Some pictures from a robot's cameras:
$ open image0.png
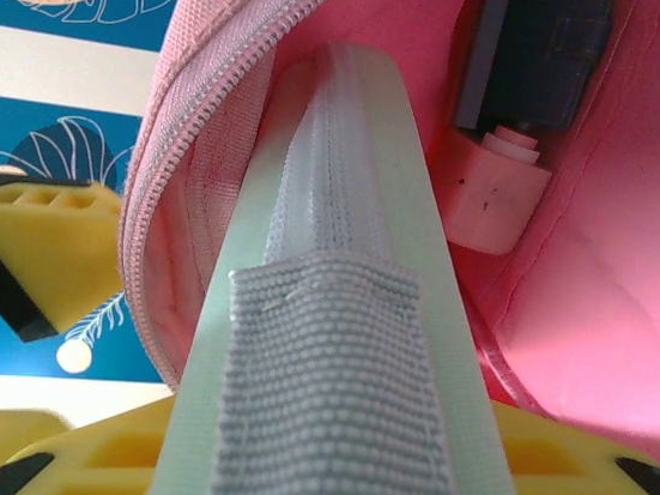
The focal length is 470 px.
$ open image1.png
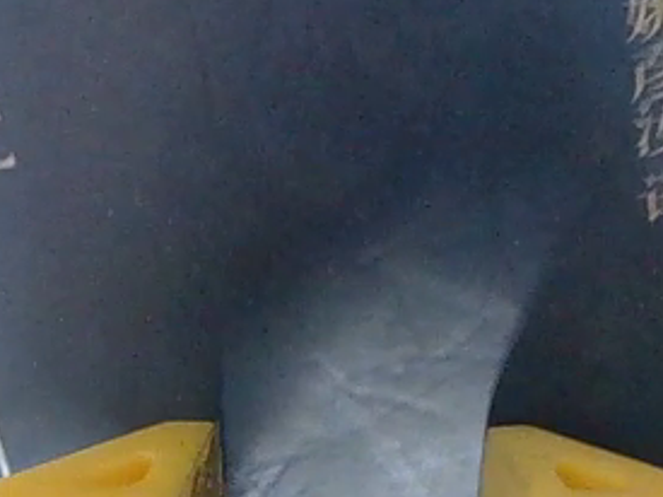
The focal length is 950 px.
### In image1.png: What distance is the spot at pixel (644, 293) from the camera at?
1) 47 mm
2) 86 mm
2

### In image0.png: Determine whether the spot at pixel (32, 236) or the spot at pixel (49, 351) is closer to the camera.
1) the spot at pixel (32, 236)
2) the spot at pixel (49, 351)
1

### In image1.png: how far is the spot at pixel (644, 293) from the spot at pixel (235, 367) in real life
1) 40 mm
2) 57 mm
1

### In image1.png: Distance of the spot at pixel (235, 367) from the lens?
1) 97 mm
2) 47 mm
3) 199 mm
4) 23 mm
1

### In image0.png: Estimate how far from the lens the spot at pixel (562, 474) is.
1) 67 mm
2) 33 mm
1

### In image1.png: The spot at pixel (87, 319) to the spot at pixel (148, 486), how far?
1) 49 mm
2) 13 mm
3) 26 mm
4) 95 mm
3

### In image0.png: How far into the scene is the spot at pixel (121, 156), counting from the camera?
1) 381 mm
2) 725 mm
2

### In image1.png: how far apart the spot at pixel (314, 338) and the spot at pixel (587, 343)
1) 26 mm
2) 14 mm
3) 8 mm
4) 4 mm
1

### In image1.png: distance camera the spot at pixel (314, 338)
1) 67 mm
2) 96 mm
2

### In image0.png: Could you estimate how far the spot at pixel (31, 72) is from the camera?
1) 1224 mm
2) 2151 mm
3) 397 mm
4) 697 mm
4

